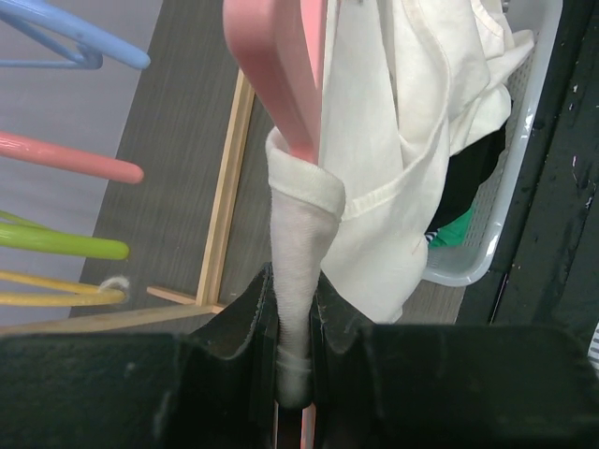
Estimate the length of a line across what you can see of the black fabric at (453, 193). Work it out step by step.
Real size ≈ 12.2 cm
Opposite edges: (429, 231), (492, 133)
Size in the image = √((492 − 429)² + (231 − 133)²) = 117 px
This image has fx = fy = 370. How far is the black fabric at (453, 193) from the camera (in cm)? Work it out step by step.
Depth = focal length × real size ÷ size in the image = 370 × 12.2 ÷ 117 = 38.6 cm
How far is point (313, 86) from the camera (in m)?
0.089
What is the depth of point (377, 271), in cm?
24.5
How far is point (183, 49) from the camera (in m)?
0.720
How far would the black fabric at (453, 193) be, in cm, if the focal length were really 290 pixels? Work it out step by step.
Depth = focal length × real size ÷ size in the image = 290 × 12.2 ÷ 117 = 30.2 cm
